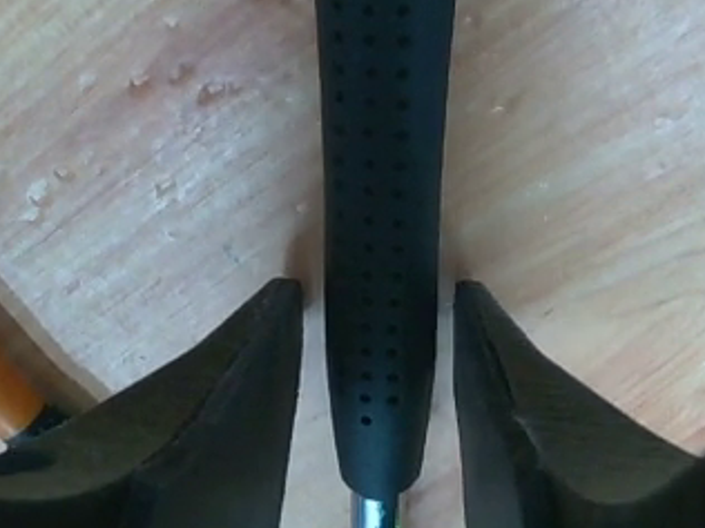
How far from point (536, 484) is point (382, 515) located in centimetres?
9.6

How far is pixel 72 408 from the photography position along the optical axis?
0.171 metres

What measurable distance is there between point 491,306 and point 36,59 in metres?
0.082

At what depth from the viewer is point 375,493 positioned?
6.04 inches

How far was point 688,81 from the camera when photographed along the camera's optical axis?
0.129 metres

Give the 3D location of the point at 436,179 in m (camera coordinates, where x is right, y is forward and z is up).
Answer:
(0.013, 0.129, 0.013)

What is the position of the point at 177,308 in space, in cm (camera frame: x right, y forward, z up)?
(-3.1, 15.8, -0.8)

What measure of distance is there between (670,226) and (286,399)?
0.224 ft

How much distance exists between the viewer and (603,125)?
0.134 meters

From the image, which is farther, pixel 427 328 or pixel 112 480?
pixel 427 328

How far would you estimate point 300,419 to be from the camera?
16.7cm

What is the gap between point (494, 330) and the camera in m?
0.119

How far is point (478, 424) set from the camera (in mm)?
105

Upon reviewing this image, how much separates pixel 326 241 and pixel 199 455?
5.9 centimetres

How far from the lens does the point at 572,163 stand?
138mm

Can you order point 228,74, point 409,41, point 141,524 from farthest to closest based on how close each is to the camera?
point 228,74
point 409,41
point 141,524

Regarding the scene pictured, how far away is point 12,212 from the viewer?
153 mm

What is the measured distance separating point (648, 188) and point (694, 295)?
22 millimetres

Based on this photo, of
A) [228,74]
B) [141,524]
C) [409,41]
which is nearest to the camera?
[141,524]

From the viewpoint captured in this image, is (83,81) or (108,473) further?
(83,81)

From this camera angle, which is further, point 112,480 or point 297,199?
point 297,199

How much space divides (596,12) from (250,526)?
87 millimetres

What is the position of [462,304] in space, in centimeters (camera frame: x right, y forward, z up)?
(1.7, 13.5, -0.6)
